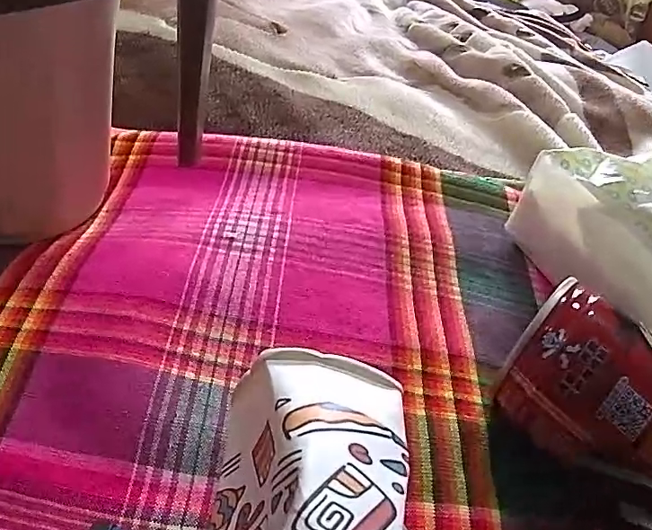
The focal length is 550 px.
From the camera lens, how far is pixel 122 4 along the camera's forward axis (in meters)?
0.502

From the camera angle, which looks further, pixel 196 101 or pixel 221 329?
pixel 196 101

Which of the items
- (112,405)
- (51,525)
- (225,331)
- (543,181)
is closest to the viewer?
(51,525)

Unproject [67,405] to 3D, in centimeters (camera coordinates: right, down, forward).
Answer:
(-7.1, 3.7, 13.7)

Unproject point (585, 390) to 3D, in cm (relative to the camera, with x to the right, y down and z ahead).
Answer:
(7.2, 3.0, 13.7)

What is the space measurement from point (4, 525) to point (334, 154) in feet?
0.713

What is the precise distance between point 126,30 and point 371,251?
364mm

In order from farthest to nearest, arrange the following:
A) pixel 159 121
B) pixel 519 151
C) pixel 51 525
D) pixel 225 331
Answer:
1. pixel 519 151
2. pixel 159 121
3. pixel 225 331
4. pixel 51 525

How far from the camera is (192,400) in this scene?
0.147 m

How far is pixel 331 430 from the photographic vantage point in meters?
0.101

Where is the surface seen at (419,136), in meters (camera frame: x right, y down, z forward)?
(0.082, -0.114, 0.470)

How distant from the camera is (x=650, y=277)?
7.28 inches

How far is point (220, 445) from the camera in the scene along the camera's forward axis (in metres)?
0.137

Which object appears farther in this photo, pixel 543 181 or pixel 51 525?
pixel 543 181

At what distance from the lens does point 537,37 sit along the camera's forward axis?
0.999 meters

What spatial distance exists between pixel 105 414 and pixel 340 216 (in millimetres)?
130

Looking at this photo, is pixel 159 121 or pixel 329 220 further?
pixel 159 121

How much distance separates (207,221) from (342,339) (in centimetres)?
7.6

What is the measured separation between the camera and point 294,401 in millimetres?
107

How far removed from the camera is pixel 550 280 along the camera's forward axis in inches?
9.01

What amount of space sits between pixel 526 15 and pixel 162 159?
1.435 metres

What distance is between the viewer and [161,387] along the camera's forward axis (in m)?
0.147

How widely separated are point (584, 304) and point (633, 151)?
583 mm
